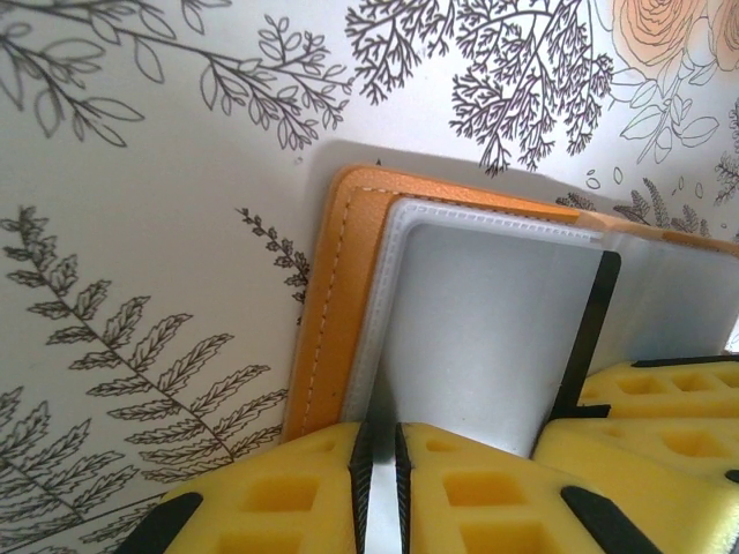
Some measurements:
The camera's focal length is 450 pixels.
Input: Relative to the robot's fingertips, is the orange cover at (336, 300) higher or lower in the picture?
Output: In the picture, the orange cover at (336, 300) appears higher than the robot's fingertips.
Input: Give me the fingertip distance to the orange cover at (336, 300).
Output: 3.4 cm from the fingertips.
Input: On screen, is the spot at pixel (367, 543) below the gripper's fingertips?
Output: Yes.
